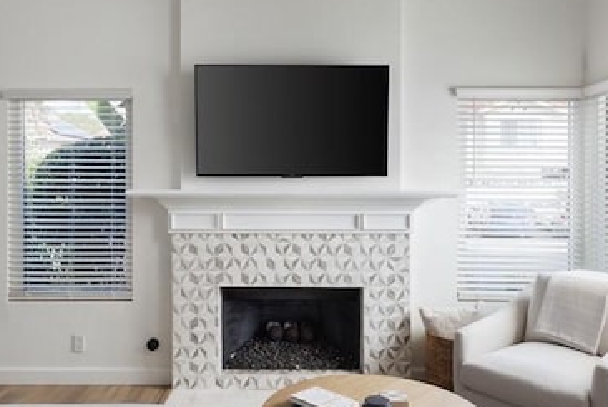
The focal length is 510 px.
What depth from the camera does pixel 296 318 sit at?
3.57m

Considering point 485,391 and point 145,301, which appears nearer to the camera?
point 485,391

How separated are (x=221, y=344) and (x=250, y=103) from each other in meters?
1.57

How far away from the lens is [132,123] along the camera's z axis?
11.2 feet

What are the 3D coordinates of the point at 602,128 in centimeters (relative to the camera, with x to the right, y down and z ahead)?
(190, -47, 331)

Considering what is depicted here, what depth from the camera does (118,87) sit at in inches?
134

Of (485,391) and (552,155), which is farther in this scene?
(552,155)

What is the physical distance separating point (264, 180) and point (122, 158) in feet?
3.21

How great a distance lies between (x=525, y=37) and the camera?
348cm

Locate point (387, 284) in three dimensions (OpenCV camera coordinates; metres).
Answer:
(0.54, 0.53, 3.29)

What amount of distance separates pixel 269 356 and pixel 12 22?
278 centimetres

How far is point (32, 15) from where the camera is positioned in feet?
11.2

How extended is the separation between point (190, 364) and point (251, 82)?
1848 mm

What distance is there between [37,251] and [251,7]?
215 cm

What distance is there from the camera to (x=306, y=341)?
3531 millimetres

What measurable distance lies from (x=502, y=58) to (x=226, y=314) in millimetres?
2512

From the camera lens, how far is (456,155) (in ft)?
11.4

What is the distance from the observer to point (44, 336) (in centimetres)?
338

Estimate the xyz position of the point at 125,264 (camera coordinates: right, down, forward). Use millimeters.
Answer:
(-1203, 417, 3423)

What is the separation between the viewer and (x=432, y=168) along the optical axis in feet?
11.4

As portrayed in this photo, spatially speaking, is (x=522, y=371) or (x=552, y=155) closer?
(x=522, y=371)
